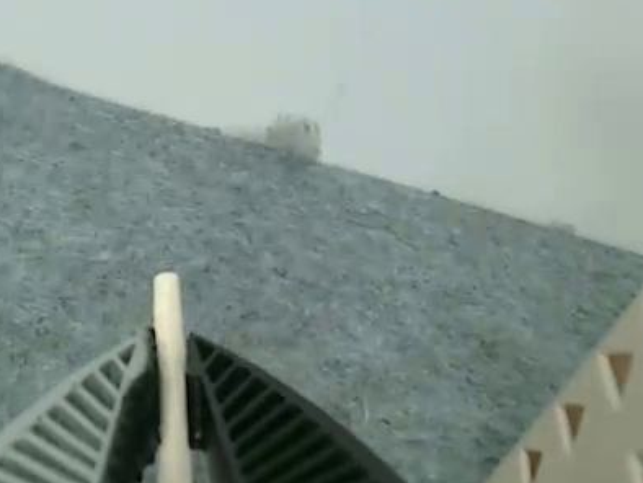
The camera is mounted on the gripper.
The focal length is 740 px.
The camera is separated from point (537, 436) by 0.180 m.
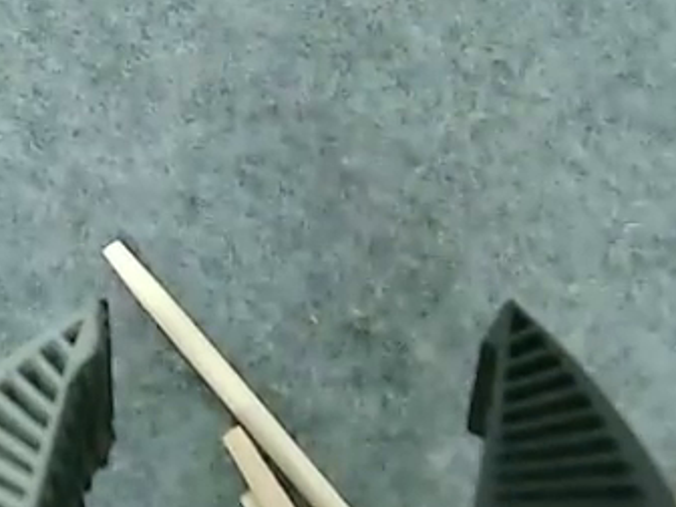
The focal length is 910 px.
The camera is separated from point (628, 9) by 0.267 m.
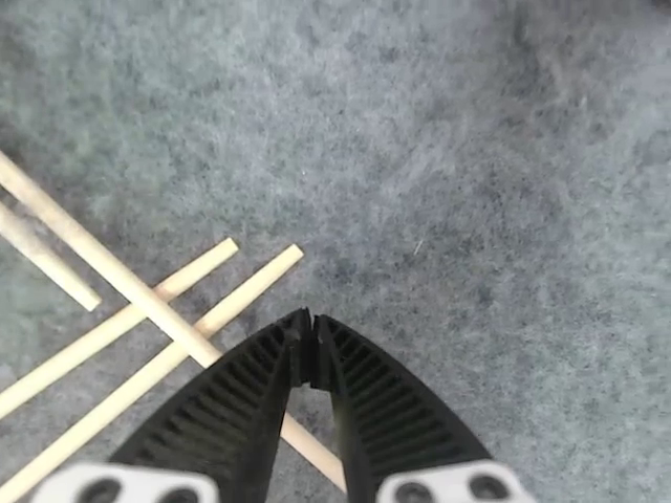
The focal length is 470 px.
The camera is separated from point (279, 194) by 0.140 m.
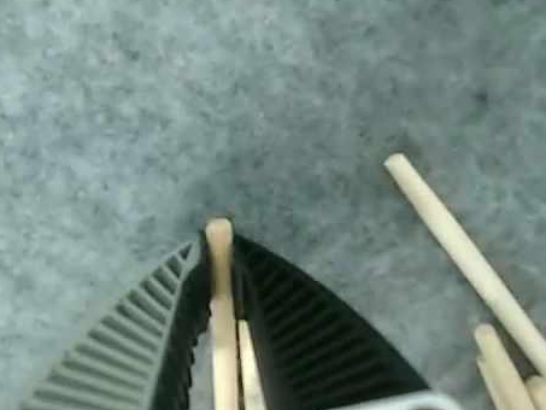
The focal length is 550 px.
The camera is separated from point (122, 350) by 0.091 m.
